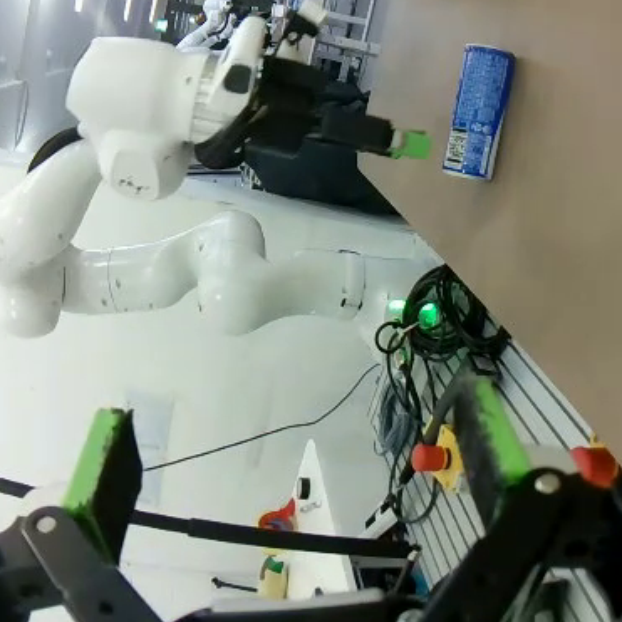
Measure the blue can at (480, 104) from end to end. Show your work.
Physical size ≈ 13.2 cm
Edge pixels: (467, 176), (492, 47)
Apparent size = sqrt((492 - 467)^2 + (176 - 47)^2) = 131 px
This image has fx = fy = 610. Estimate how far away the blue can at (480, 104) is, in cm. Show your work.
Distance from the camera = focal length * physical size / apparent size = 610 * 13.2 / 131 = 61.5 cm
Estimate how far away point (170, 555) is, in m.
2.263
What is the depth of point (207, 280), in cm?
90.0
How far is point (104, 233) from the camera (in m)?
1.778
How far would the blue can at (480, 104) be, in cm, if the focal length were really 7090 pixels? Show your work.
Distance from the camera = focal length * physical size / apparent size = 7090 * 13.2 / 131 = 714.4 cm
